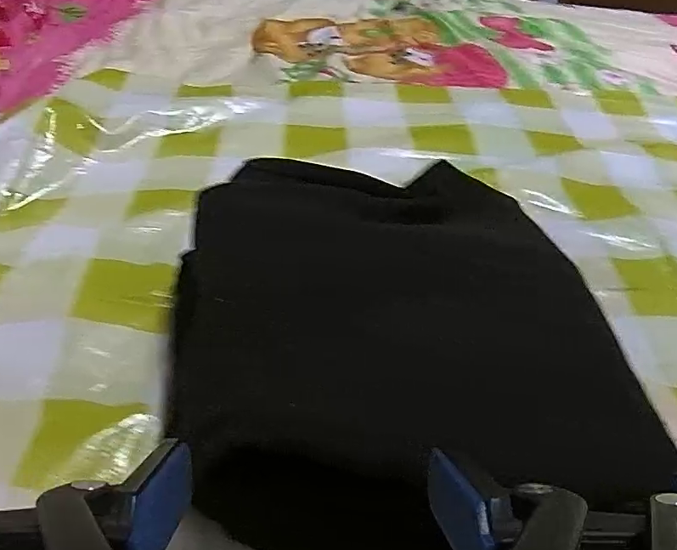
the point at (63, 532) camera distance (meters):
0.08
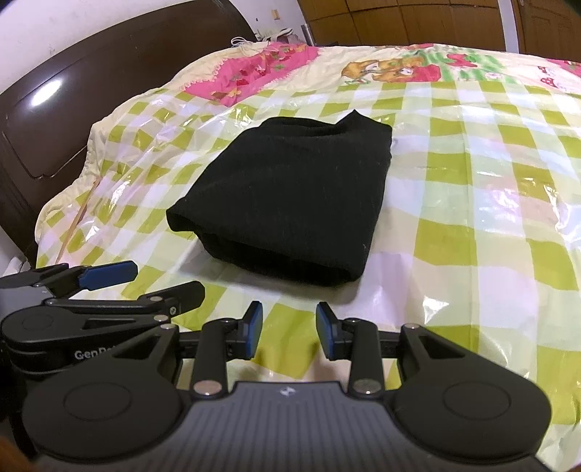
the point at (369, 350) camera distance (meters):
0.08
